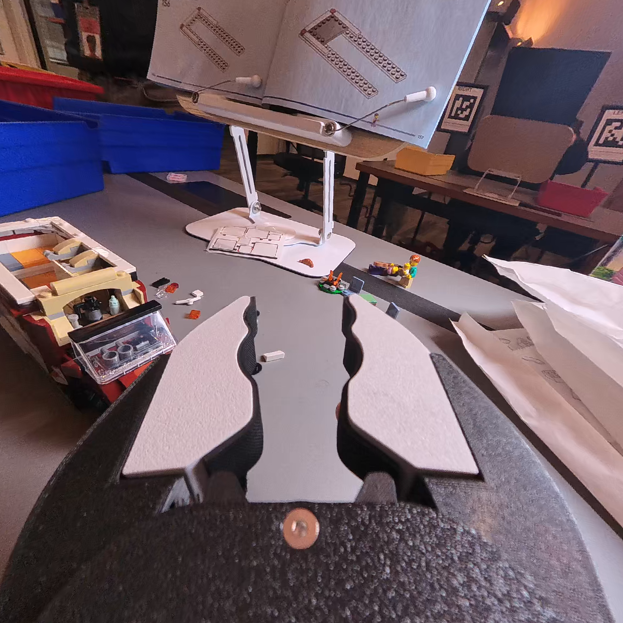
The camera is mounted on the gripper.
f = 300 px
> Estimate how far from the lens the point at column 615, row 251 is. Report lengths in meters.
0.350 meters.
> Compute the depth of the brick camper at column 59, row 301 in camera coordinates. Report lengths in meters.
0.161 meters.
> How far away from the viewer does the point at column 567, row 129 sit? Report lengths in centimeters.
118.9 centimeters.
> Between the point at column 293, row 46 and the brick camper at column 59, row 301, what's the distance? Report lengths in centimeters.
30.6 centimeters.
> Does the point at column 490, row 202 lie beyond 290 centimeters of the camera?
No.
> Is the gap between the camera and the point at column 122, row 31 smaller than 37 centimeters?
No.
